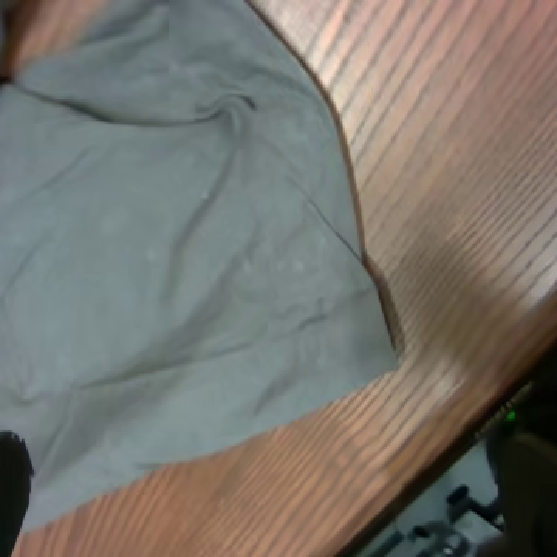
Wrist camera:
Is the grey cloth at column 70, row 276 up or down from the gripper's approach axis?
Move the gripper down.
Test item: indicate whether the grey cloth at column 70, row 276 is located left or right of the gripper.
Left, judging by the image.
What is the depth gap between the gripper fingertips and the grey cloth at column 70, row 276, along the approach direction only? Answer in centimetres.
About 23.6 centimetres, forward only.
